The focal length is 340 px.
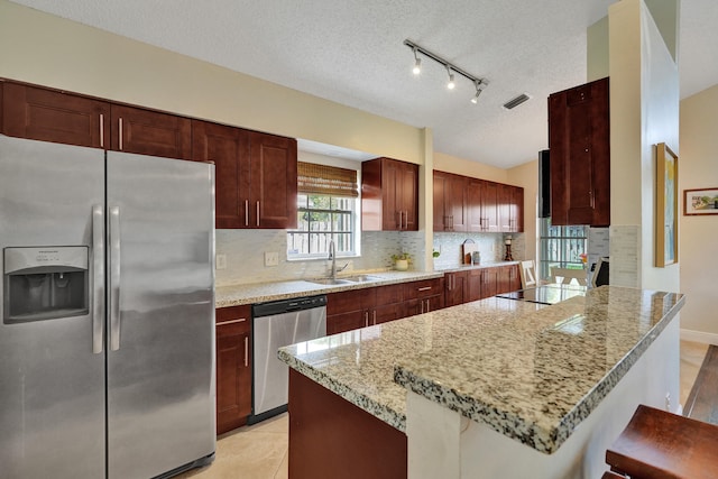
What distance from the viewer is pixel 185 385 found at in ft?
6.34

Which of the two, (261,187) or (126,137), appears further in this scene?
(261,187)

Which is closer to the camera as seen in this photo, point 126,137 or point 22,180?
point 22,180

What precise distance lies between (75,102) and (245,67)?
3.71ft

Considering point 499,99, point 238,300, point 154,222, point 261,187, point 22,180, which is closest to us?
point 22,180

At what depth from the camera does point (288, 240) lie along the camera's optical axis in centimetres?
341

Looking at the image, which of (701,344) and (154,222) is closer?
(154,222)

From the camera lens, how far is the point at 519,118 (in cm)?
430

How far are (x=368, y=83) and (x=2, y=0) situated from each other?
92.4 inches

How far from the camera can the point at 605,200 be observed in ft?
6.75

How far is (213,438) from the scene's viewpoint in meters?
2.06

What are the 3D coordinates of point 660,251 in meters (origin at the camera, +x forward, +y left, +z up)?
(2.13, -1.88, -0.08)

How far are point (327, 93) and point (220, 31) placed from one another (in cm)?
106

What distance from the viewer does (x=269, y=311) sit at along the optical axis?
97.3 inches

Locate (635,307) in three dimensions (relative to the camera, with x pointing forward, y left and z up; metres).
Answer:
(1.10, -0.89, -0.22)

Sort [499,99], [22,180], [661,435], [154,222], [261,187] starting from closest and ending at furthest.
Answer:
1. [661,435]
2. [22,180]
3. [154,222]
4. [261,187]
5. [499,99]

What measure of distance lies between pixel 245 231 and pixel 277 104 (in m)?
1.12

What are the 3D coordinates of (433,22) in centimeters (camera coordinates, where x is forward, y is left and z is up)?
(243, -53, 154)

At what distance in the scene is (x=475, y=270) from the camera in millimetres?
4715

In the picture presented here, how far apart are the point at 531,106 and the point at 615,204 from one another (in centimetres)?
246

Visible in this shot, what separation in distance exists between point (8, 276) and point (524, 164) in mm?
6747

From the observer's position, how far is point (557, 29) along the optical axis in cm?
268

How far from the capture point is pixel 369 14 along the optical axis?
2.29m
